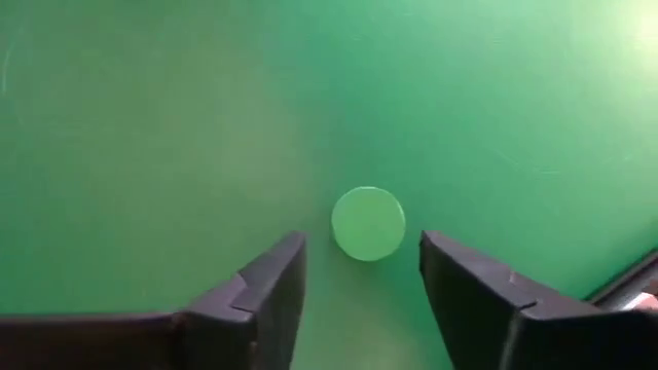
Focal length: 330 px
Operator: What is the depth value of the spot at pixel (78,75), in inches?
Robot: around 8.1 inches
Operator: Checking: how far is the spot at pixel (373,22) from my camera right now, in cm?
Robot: around 21.5 centimeters
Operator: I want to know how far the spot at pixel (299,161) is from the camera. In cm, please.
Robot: around 20.3 centimeters
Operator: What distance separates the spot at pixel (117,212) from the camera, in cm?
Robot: around 19.7 centimeters
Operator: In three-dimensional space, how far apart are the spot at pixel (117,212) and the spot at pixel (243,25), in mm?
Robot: around 138 millimeters
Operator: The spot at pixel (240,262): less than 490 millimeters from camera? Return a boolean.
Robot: true
